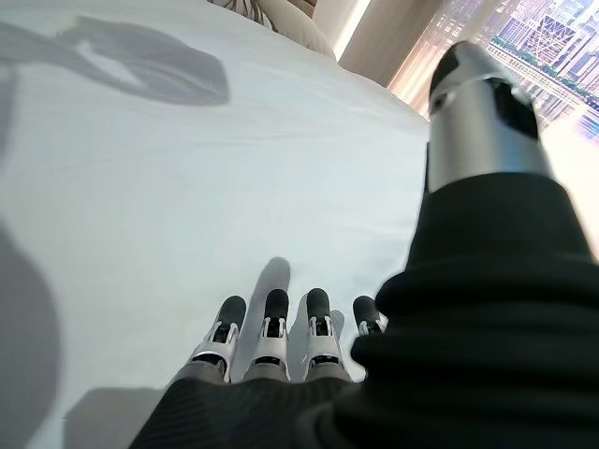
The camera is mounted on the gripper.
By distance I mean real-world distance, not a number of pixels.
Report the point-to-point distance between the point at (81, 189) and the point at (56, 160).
approx 2.9cm
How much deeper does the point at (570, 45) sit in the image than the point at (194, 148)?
The gap is 178.7cm.
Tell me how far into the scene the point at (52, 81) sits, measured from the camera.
21.5cm, roughly.
